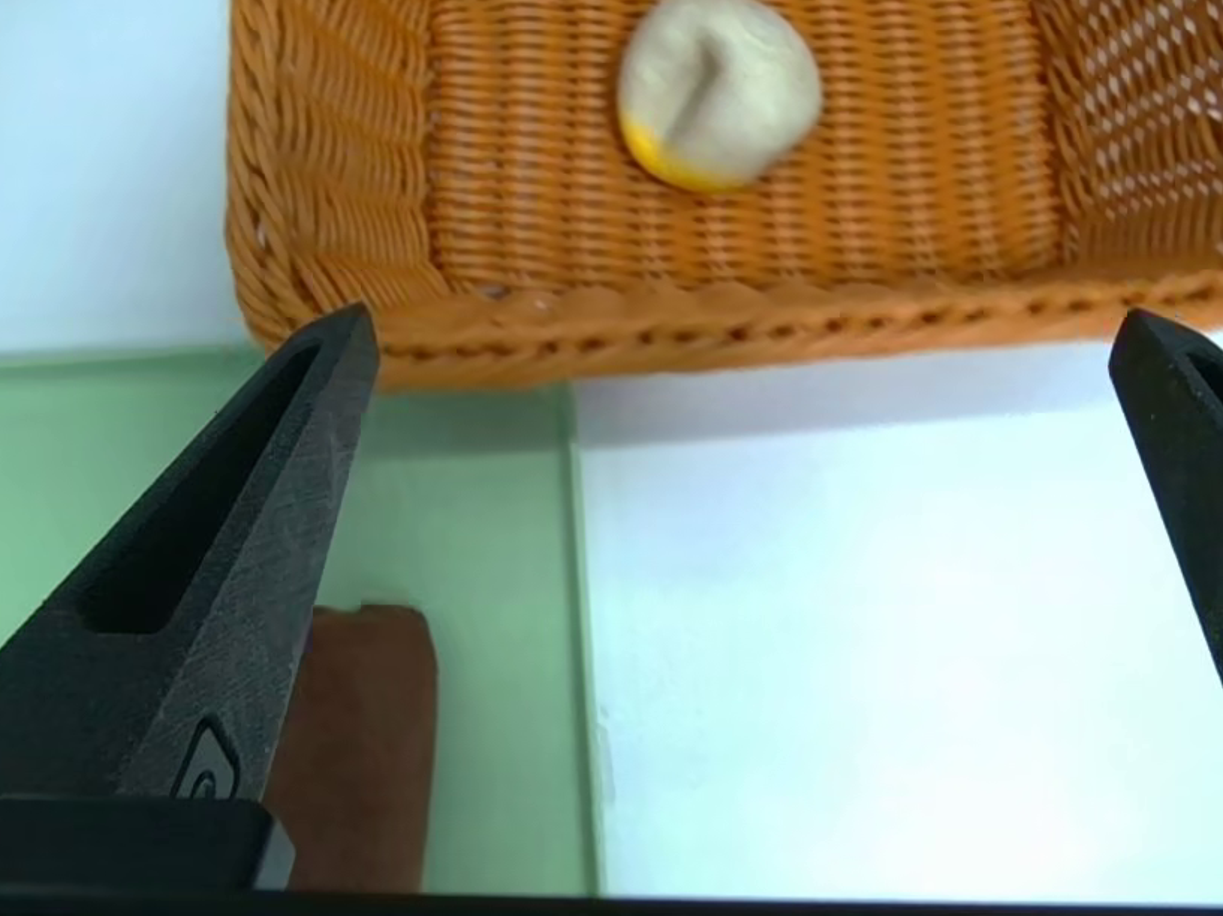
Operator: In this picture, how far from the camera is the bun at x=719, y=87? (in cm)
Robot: Maybe 30.7 cm.
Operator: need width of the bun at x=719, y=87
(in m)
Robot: Maybe 0.065 m.
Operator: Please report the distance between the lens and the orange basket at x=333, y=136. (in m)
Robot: Estimated at 0.288 m.
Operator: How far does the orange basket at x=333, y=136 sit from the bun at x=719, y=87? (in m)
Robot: Roughly 0.119 m.
